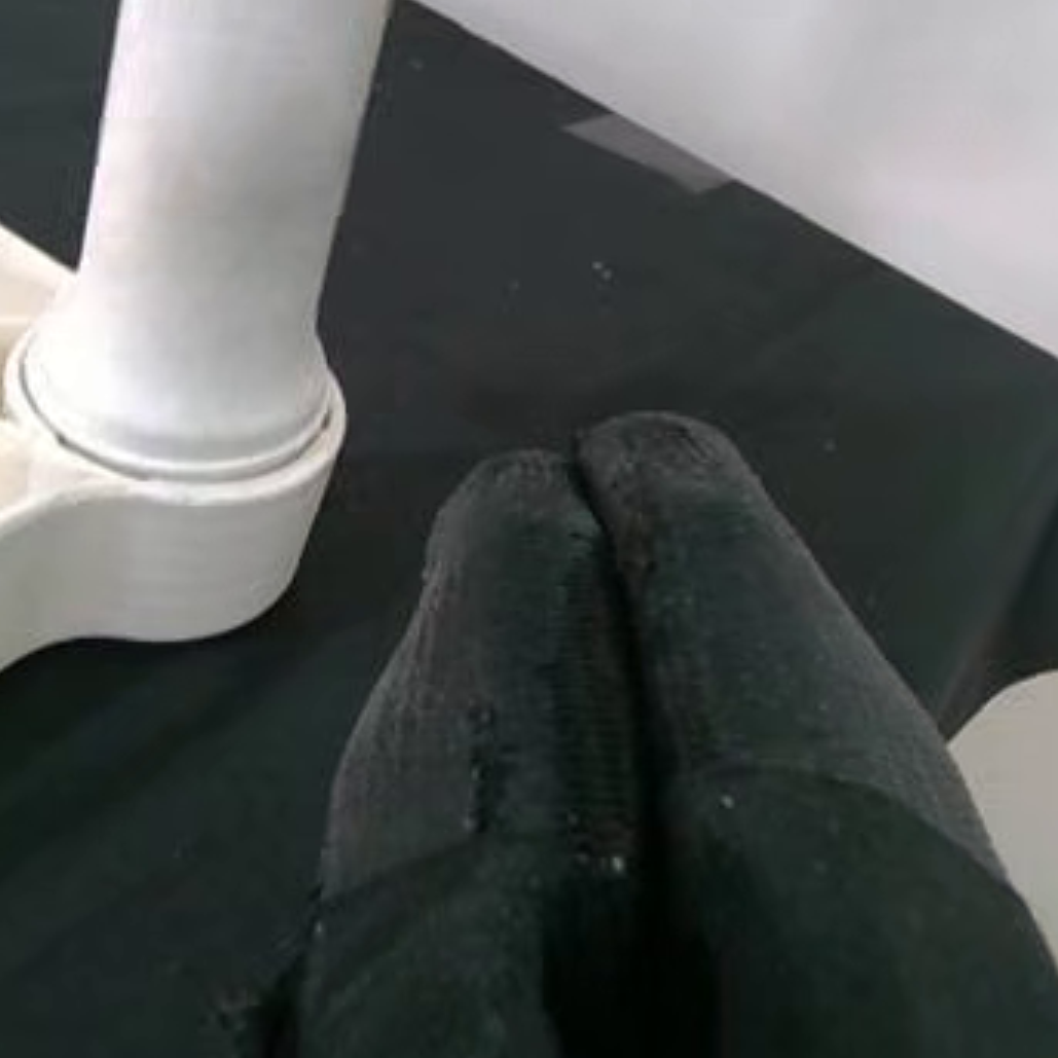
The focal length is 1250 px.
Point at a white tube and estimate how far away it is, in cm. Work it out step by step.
Pixel: (174, 365)
Edge pixels: (108, 94), (355, 136)
Size in the image = √((355 − 108)² + (136 − 94)²) = 251 px
True size ≈ 3.5 cm
Distance = focal length × true size ÷ size in the image = 1250 × 3.5 ÷ 251 = 17.4 cm
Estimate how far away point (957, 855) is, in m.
0.058
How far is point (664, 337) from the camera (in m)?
0.362
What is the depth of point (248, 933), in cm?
18.3
